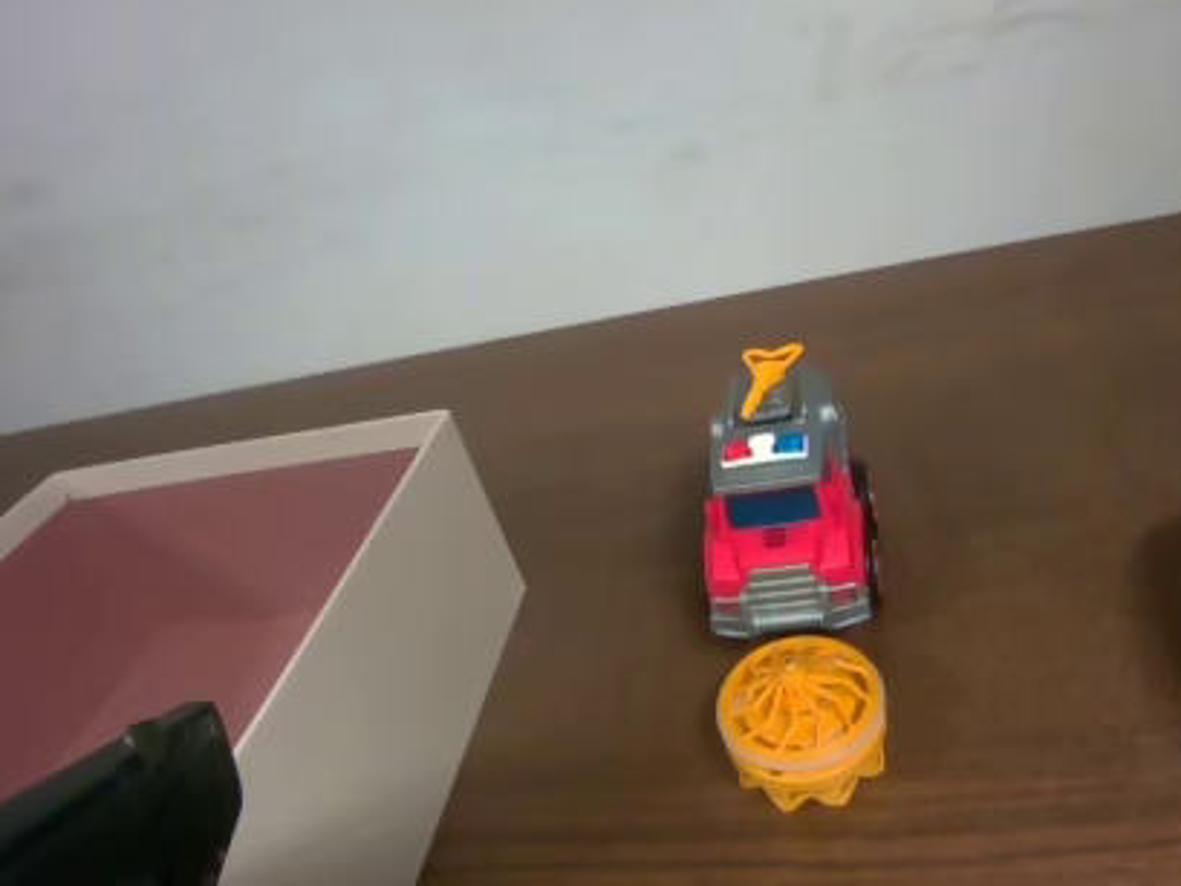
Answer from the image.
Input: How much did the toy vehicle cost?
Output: Can't tell from the photo.
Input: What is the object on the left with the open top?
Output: It's a white open box with a pinkish interior.
Input: Is the breadth of the yellow wheel-shaped toy at (807, 717) smaller than 3.8 cm? Yes or no?
Output: No
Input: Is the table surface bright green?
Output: No, the table surface is brown.
Input: Which one is deeper in the image, the red toy truck at (781, 520) or the yellow wheel-shaped toy at (807, 717)? Reply in plain English.
Output: The red toy truck is further away.
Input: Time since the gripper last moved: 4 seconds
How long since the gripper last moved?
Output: 4 seconds
